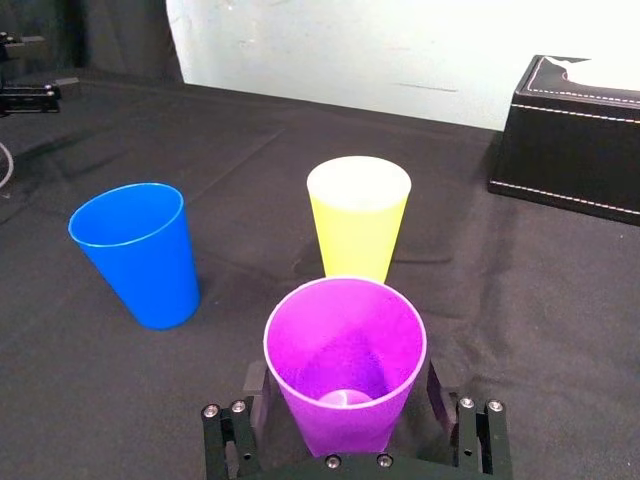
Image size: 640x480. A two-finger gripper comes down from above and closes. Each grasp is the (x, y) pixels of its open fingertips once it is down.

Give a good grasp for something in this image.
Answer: [[71, 278], [208, 227]]

